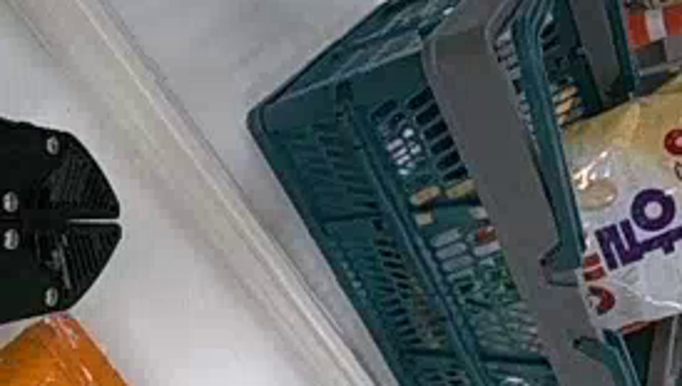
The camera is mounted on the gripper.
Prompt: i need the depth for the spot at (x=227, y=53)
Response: Around 12.5 in.

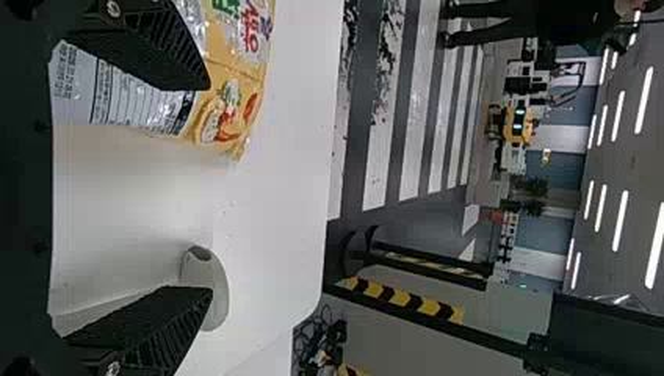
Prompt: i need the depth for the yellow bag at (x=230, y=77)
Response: Around 11.2 in.

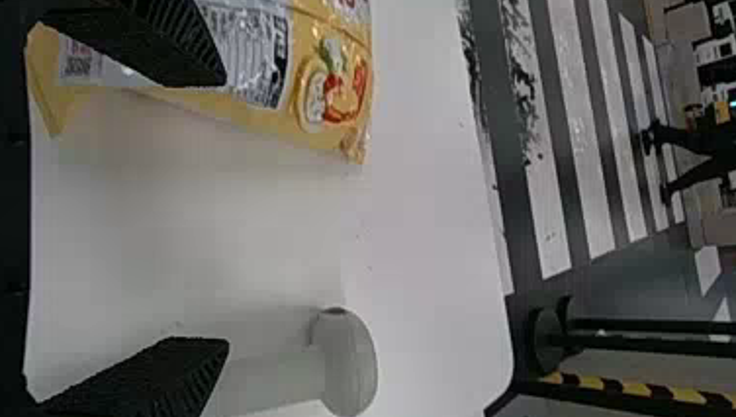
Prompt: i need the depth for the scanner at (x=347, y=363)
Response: Around 10.1 in.

